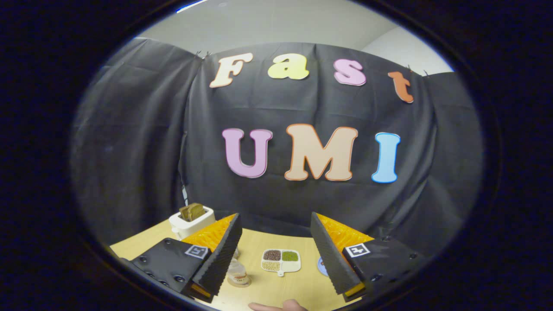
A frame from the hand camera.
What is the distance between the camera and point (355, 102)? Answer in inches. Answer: 22.8 inches.
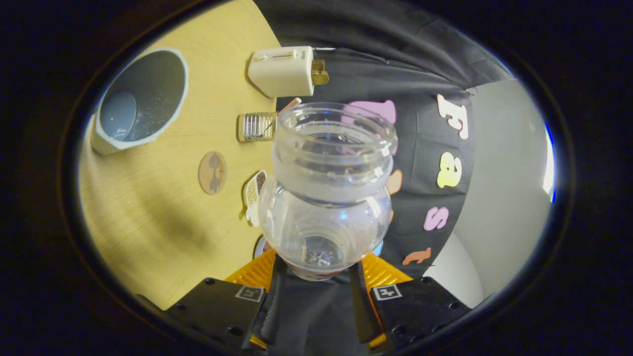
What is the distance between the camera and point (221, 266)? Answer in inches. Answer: 9.7 inches.
